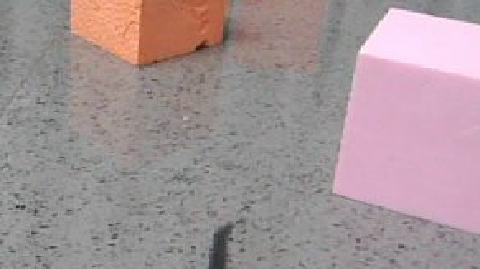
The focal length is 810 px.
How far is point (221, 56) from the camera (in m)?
0.44
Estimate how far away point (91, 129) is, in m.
0.35
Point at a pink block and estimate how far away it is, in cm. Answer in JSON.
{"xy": [444, 101], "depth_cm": 28.3}
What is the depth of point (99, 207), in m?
0.30
